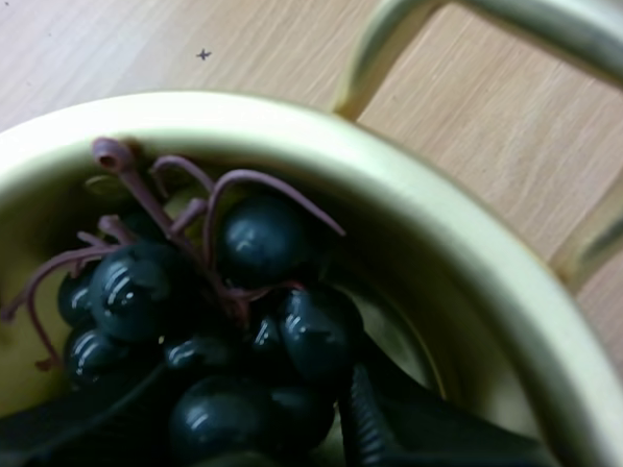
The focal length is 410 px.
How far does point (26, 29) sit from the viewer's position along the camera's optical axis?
162mm

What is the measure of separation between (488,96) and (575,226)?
0.052 metres

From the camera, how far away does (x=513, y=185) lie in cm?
13.2

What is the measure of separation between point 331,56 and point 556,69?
0.255ft

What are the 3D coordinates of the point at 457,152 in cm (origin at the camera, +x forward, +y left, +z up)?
(13.5, -4.9, 2.7)

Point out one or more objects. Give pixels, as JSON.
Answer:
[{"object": "pot", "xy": [297, 124]}]

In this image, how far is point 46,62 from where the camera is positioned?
0.159 m

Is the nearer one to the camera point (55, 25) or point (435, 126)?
point (435, 126)

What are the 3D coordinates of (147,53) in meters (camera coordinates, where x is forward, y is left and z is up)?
(0.154, 0.062, 0.069)

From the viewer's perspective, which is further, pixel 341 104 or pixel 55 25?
pixel 55 25

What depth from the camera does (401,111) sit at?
0.457 ft

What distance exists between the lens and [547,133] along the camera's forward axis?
132 millimetres

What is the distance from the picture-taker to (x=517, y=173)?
132 millimetres

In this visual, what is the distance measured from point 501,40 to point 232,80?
0.097m

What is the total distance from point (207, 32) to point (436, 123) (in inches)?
3.62

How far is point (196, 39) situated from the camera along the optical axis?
0.153 m

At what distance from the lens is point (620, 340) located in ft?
0.400
